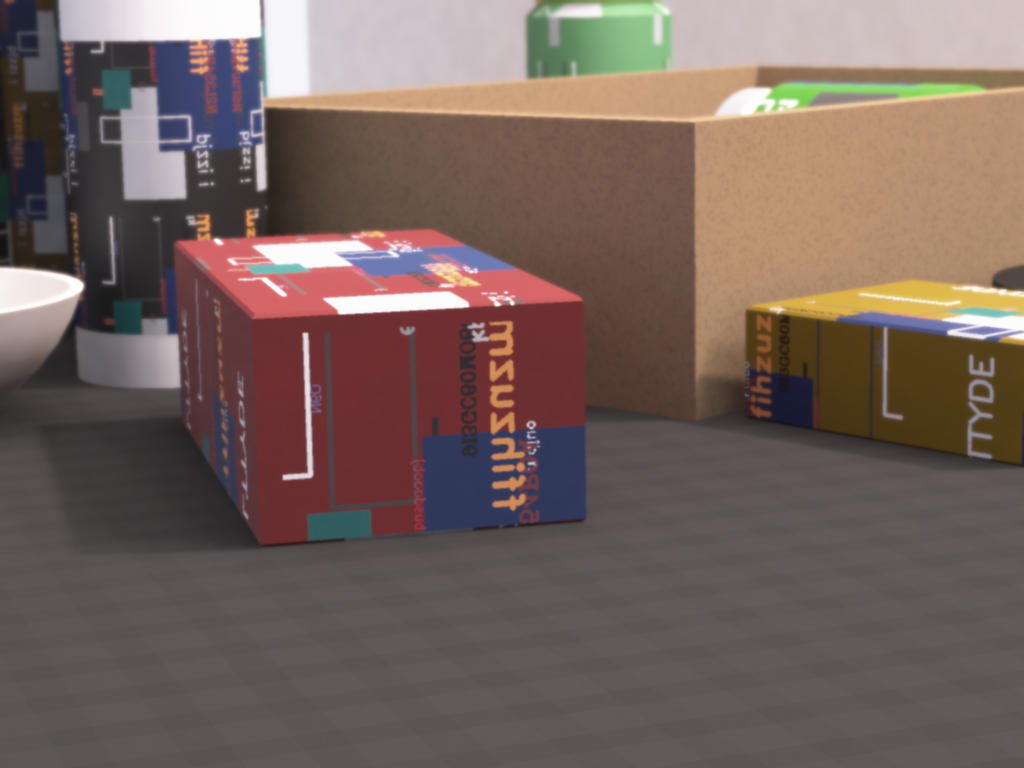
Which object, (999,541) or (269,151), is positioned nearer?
(999,541)

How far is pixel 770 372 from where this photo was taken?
558 millimetres

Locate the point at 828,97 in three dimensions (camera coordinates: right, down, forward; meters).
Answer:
(0.110, -0.099, 0.776)

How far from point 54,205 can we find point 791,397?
309mm

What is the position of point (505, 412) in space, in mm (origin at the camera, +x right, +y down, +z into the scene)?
(-1, 6, 453)

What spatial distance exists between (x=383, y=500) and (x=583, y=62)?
1.575ft

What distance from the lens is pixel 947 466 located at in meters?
0.51

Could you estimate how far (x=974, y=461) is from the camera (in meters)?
0.51

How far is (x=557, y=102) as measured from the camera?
0.80 m

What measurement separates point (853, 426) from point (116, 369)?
21.2 centimetres

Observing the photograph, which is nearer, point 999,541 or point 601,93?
point 999,541

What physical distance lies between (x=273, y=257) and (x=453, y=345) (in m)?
0.09

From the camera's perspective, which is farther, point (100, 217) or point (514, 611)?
point (100, 217)

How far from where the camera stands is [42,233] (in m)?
0.76

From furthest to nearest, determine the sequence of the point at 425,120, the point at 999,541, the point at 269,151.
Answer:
the point at 269,151
the point at 425,120
the point at 999,541

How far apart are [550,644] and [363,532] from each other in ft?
0.27

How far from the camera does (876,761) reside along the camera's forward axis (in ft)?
1.04

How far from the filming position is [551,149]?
585 mm

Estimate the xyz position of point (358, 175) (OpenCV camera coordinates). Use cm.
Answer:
(-4.3, -5.9, 63.5)

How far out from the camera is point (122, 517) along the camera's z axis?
47.3 cm

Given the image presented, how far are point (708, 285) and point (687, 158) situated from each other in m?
0.03

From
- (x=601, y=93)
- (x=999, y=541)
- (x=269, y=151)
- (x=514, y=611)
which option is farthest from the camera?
(x=601, y=93)

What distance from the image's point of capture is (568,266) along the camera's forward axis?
0.59m
